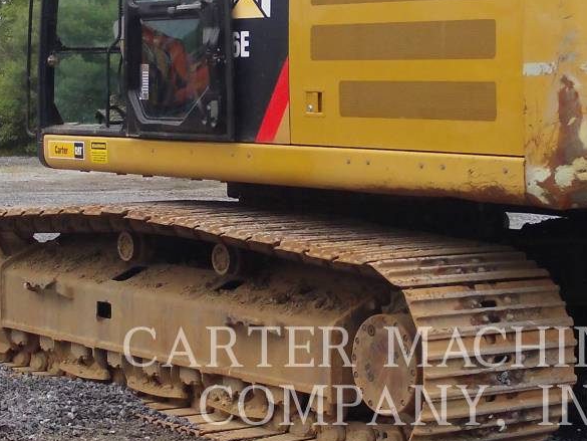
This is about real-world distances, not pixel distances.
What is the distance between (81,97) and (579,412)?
3.06 m

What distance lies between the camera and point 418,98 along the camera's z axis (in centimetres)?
565

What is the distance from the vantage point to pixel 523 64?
5.20 m

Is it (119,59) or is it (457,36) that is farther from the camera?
(119,59)

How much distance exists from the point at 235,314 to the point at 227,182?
2.40ft

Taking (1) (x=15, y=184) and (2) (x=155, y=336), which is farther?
(1) (x=15, y=184)

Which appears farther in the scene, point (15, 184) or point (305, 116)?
point (15, 184)

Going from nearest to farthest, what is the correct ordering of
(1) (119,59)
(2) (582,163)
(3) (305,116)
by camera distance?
(2) (582,163)
(3) (305,116)
(1) (119,59)

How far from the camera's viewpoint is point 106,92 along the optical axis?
7436mm

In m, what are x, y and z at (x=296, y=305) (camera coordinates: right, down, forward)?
(0.01, 0.36, 6.38)

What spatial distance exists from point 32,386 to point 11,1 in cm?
3706

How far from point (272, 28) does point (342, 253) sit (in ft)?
3.92

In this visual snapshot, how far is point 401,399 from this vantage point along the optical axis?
560cm

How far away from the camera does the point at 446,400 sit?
5285mm

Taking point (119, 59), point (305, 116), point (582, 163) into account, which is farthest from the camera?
point (119, 59)

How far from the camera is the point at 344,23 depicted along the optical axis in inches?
234

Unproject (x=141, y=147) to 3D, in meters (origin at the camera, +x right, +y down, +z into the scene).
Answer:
(-0.72, -0.35, 7.08)

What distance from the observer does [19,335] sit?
826 centimetres

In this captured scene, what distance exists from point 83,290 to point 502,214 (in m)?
2.29

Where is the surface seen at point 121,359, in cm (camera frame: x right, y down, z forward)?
(-84, 68, 744)

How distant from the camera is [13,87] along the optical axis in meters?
33.4

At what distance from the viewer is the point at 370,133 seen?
5.87 metres

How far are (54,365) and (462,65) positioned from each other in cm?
346
